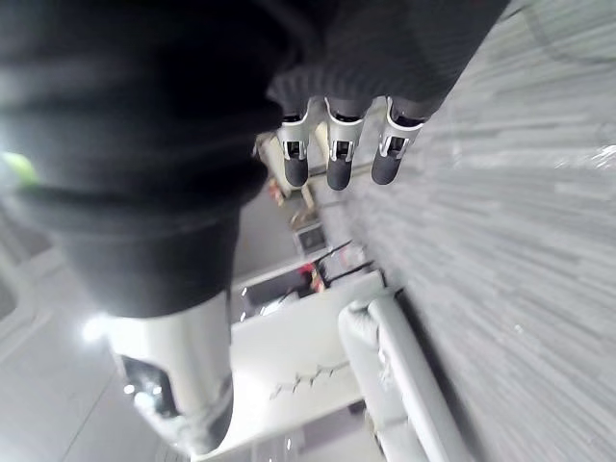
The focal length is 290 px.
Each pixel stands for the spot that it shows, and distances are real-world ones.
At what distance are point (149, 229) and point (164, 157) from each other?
1.8 centimetres

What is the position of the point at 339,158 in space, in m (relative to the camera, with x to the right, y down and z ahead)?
(0.026, -0.055, 0.191)

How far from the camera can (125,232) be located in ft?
0.22

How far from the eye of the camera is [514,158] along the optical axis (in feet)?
2.94

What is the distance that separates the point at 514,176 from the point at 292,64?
42.92 inches

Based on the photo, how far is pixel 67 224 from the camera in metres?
0.06

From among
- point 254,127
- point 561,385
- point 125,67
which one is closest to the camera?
point 125,67

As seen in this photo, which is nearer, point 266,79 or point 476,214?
point 266,79

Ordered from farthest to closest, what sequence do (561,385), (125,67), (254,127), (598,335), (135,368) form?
(561,385) → (598,335) → (135,368) → (254,127) → (125,67)

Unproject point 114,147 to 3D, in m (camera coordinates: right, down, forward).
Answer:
(-0.037, -0.019, 0.057)

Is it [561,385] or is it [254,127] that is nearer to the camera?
[254,127]

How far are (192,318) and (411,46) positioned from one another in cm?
11.6

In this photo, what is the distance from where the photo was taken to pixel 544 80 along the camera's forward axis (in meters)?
0.73

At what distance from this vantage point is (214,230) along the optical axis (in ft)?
0.27

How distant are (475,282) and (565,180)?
591 mm

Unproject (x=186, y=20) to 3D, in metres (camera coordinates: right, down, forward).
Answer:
(-0.020, -0.040, 0.052)

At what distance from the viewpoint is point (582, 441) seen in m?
0.91

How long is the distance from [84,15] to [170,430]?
0.16 m

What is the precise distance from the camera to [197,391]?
5.29 inches

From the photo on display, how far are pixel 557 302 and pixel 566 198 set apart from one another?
1.085 ft

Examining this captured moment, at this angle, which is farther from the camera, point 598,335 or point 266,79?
point 598,335

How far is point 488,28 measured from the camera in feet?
0.39

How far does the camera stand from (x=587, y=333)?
81.4 cm
